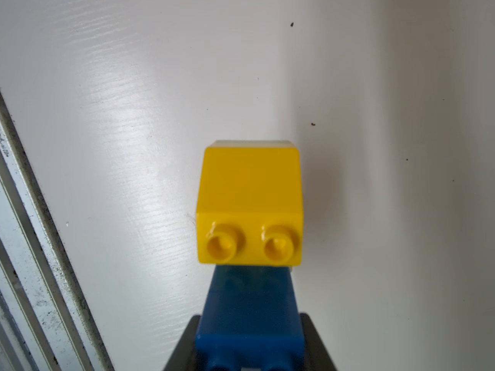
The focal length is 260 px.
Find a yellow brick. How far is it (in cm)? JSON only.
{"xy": [249, 197], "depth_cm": 8.5}
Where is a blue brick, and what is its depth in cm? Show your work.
Location: (249, 328)
Opposite edges: (195, 342), (304, 342)
Apparent span = 304 - 195 = 109 px
True span ≈ 3.1 cm
Distance from the camera = focal length × true span / apparent span = 260 × 3.1 / 109 = 7.4 cm
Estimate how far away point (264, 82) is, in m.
0.198
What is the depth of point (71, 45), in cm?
18.6
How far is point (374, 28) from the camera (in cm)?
19.3
